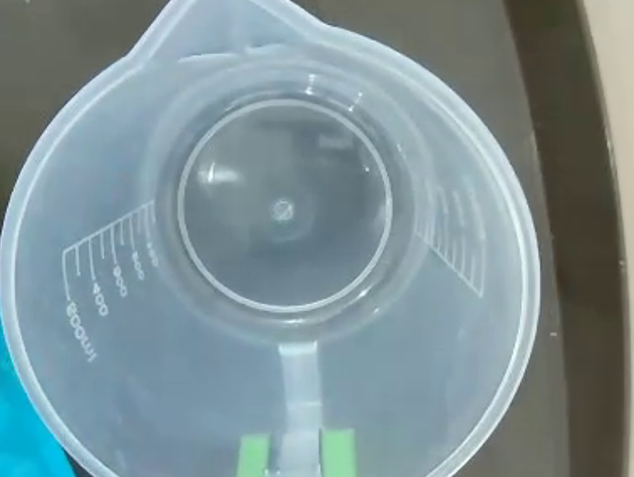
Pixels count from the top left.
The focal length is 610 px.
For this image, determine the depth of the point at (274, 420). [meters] 0.146 m.
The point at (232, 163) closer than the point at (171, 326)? No.
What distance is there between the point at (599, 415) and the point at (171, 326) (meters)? 0.175 m.
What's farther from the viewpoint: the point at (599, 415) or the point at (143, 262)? The point at (599, 415).
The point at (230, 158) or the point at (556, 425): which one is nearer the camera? The point at (230, 158).
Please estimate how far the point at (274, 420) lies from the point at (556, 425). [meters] 0.153 m.
